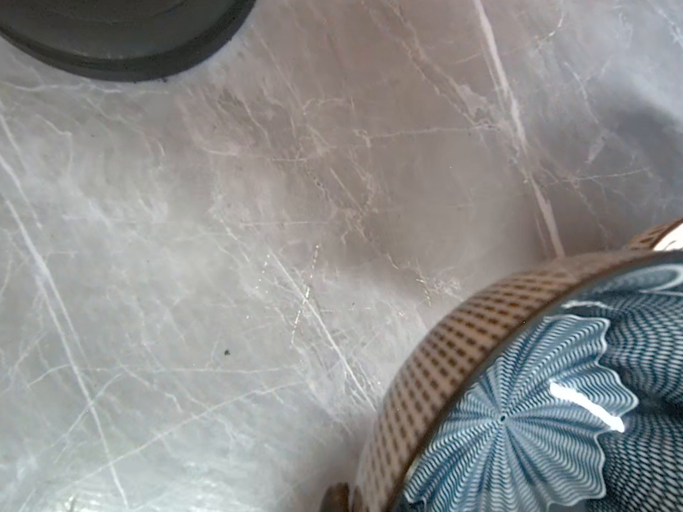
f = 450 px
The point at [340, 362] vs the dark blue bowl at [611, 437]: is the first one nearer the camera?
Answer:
No
